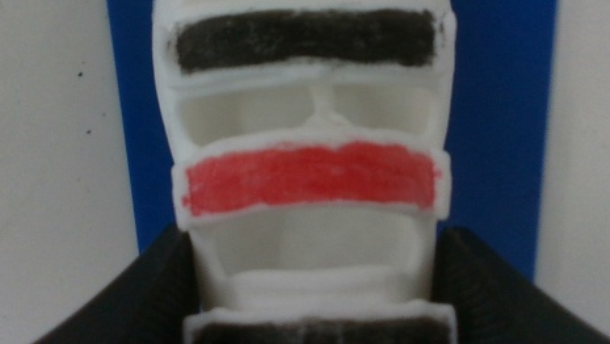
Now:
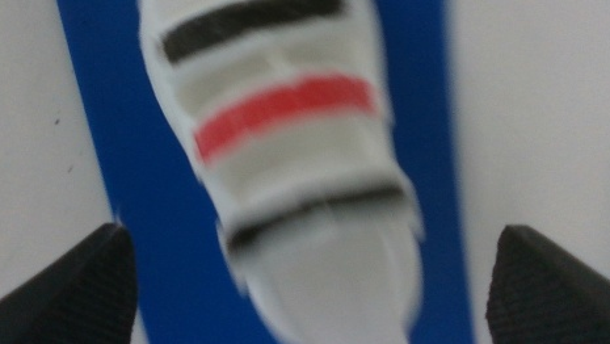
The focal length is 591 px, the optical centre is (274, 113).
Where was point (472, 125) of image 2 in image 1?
[569, 146]
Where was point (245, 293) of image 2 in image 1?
hidden
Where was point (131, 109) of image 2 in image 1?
hidden
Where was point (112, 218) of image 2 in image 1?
[131, 197]
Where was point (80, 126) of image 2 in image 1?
[107, 84]
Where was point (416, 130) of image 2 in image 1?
[501, 143]
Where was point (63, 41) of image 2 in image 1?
out of view
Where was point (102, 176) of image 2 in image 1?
[126, 145]
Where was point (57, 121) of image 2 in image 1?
[80, 74]
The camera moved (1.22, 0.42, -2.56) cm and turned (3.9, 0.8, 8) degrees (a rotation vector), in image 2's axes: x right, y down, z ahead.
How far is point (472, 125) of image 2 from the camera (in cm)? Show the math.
Same point in image 1: (569, 146)
Lens distortion: small
Without the rotation = (569, 146) rotated by (-3.9, -0.8, -8) degrees = (564, 145)
Disparity in x = 564 - 472 = 92 px
Pixels from centre = 564 - 274 = 290 px
Depth = (focal length * move right - pixels from centre * move ahead) / disparity = (591 * 1.22 - 290 * (-2.56)) / 92 = (721.02 - (-742.4)) / 92 = 1463.42 / 92 = 15.9 cm
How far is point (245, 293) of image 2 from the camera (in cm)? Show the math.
Same point in image 1: hidden, so can't triangulate
Depth: about 16.6 cm
